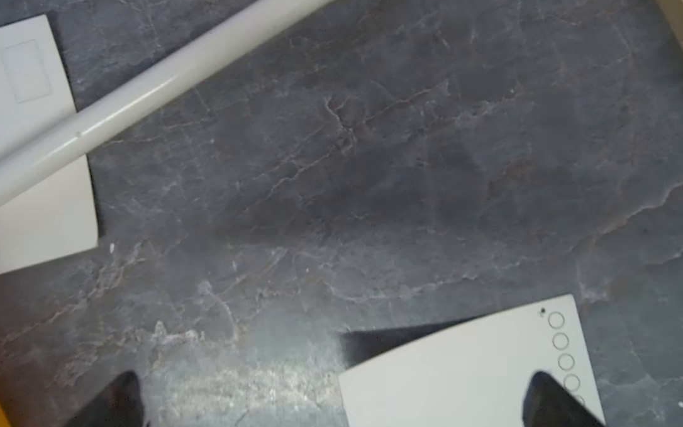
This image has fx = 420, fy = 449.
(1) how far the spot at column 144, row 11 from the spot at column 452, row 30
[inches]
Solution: approx. 5.0 inches
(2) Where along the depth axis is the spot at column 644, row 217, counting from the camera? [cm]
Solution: approx. 17.4 centimeters
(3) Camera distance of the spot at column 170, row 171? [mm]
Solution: approx. 174 millimeters
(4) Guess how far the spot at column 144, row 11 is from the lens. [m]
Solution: approx. 0.166 meters
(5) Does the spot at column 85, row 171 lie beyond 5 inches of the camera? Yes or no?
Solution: yes
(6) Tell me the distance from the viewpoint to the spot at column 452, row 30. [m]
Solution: approx. 0.166 meters
